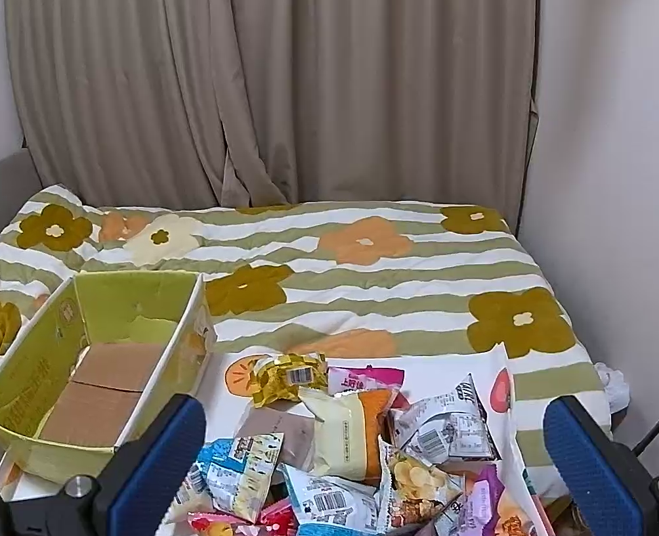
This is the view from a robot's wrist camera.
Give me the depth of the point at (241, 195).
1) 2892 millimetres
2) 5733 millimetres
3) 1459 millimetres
3
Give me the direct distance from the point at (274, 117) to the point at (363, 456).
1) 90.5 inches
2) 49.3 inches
2
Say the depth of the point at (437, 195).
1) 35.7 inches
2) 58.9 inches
2
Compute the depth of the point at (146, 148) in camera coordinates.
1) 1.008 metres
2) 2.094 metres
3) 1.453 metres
3
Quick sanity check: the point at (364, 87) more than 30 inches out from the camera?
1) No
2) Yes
2
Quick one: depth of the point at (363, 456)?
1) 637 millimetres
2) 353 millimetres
2
